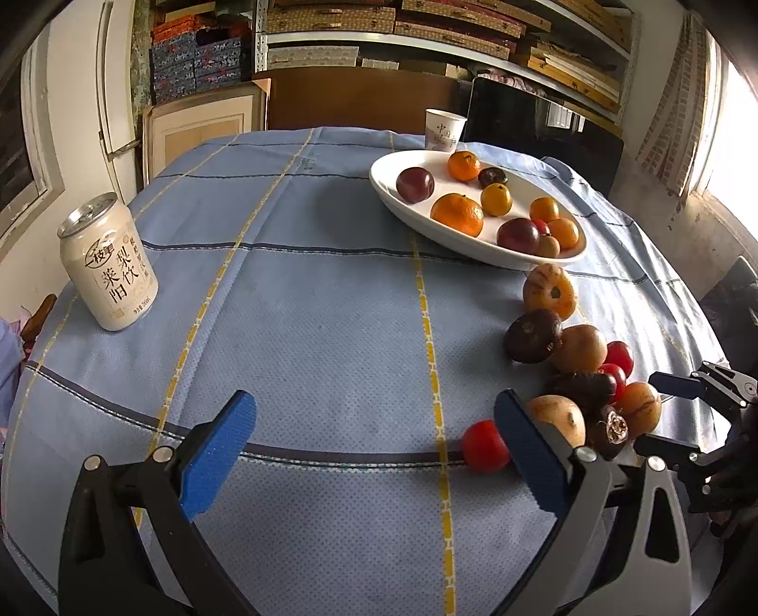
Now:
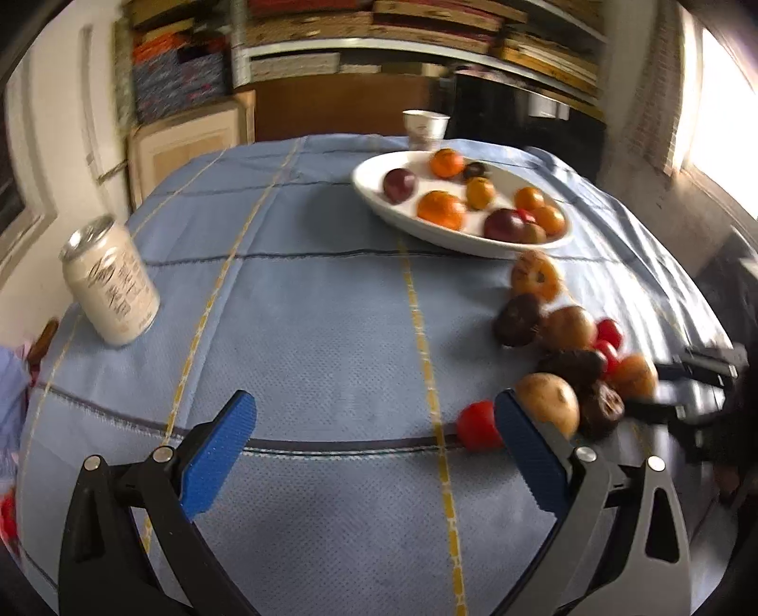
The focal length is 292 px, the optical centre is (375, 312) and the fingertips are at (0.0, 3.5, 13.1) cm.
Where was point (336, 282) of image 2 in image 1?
[343, 281]
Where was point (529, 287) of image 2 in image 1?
[544, 302]
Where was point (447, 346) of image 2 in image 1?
[456, 357]
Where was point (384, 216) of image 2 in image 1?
[400, 215]
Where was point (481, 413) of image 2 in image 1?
[488, 431]
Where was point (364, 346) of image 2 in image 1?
[370, 351]
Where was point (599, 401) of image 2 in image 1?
[605, 425]
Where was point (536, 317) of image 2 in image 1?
[551, 335]
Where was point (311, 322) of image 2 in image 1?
[315, 322]
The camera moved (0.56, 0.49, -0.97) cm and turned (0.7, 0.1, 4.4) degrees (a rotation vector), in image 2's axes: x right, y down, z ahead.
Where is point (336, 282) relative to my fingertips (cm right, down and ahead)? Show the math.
In image 1: (343, 281)
Lens distortion: small
With the camera's turn undone = (343, 281) rotated by (-0.7, -0.1, -4.4) degrees = (340, 287)
Disparity in y = 287 - 282 = 5 px, too small to triangulate
Depth by eye ≈ 22.6 cm
Right of the camera = (x - centre x) · depth / focal length = (336 - 375) · 22.6 / 292 = -3.0 cm
Down from the camera = (y - centre y) · depth / focal length = (282 - 312) · 22.6 / 292 = -2.3 cm
From the fingertips = (right, down, depth) - fingertips = (-3.0, -2.3, 22.6) - (0.0, 3.5, 13.1) = (-3.0, -5.8, 9.5) cm
Would closing now pinch that exact spot? no
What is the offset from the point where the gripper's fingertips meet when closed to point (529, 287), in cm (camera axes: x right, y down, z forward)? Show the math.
In image 1: (544, 302)
Lens distortion: too large to triangulate
Depth by eye ≈ 20.3 cm
Right of the camera ≈ 11.9 cm
Down from the camera ≈ -2.0 cm
From the fingertips = (right, down, depth) - fingertips = (11.9, -2.0, 20.3) - (0.0, 3.5, 13.1) = (11.9, -5.5, 7.2) cm
Would closing now pinch that exact spot? no
